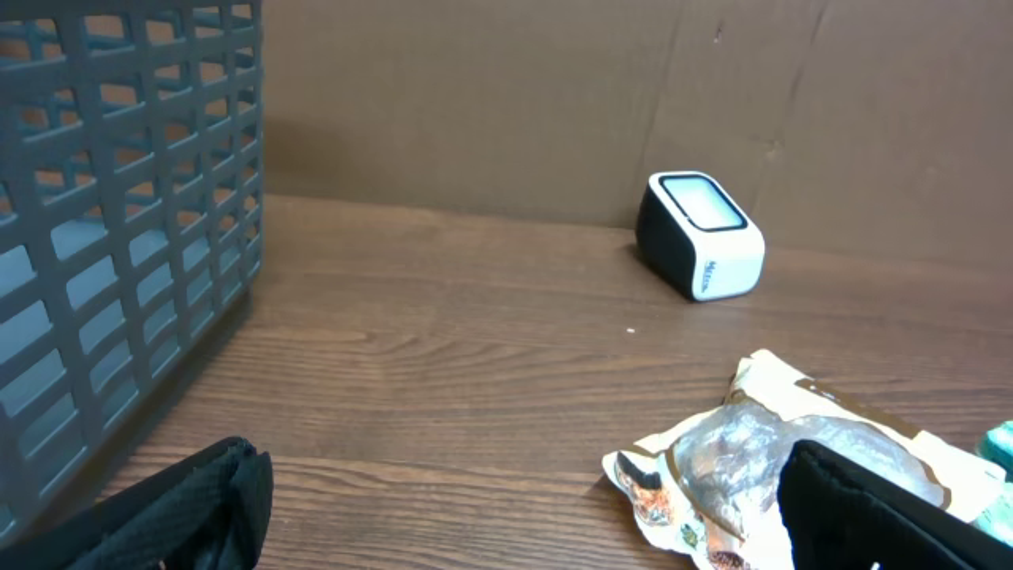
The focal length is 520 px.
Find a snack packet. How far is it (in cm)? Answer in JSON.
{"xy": [698, 474], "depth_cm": 28.3}
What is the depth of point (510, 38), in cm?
53.2
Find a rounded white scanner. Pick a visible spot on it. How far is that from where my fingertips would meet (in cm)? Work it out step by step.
Where the fingertips would meet: at (502, 469), depth ≈ 9.5 cm
Rounded white scanner: at (698, 236), depth ≈ 47.2 cm
Forward = object depth − fingertip depth = 47.2 − 9.5 = 37.7 cm
Right of the fingertips ≈ 17.6 cm
Down from the fingertips ≈ -8.0 cm
Distance = √(forward² + right² + down²) = √(37.7² + 17.6² + (-8.0)²) = 42.4 cm
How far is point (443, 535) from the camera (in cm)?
26.1
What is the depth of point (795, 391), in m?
0.335
